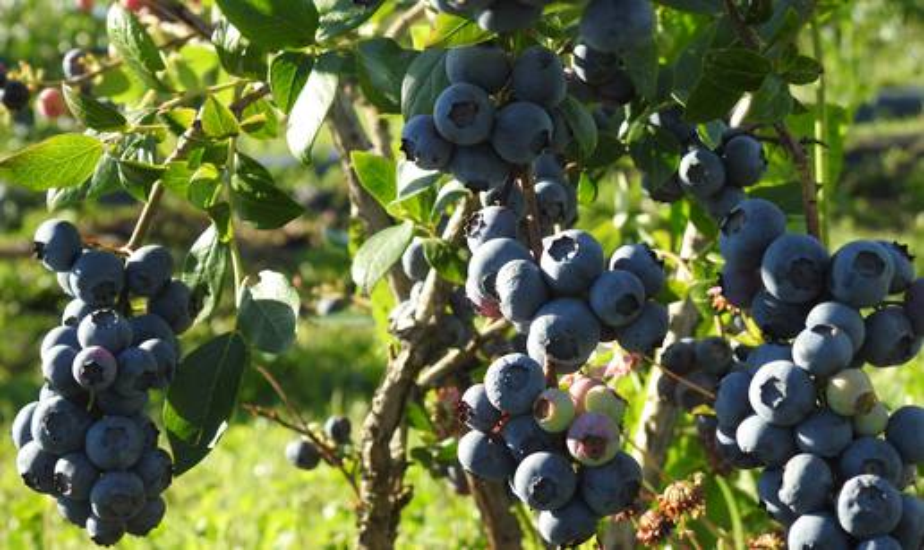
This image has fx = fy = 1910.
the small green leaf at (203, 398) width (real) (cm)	1.7
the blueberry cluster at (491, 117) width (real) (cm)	3.9
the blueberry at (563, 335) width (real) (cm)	1.6
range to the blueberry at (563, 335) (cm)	41.7
